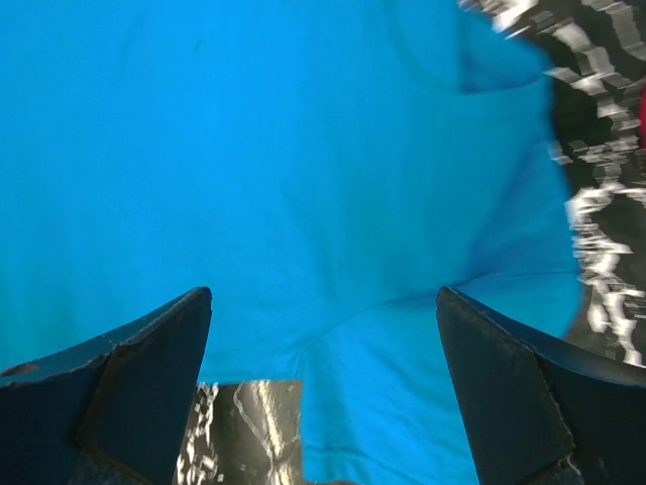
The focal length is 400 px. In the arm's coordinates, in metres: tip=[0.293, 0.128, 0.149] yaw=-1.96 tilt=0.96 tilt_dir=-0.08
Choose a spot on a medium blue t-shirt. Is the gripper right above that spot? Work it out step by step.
Medium blue t-shirt: at (324, 162)
Where the gripper would land: (404, 278)
Gap right in the picture ≈ -0.058 m
Gap up in the picture ≈ 0.085 m
Picture right, in the arm's axes = (cos(yaw), sin(yaw)) = (cos(-1.96), sin(-1.96)) = (-0.379, -0.925)
Picture up, in the arm's axes = (-sin(yaw), cos(yaw)) = (0.925, -0.379)
Move = gap right * picture right + gap up * picture up = -0.058 * (-0.379, -0.925) + 0.085 * (0.925, -0.379) = (0.101, 0.021) m
Goal = tip + move = (0.293, 0.128) + (0.101, 0.021) = (0.394, 0.149) m
Distance to move = sqrt(0.101^2 + 0.021^2) = 0.103 m
Lined up (within 0.02 m)? 0.103 >= 0.02, so no
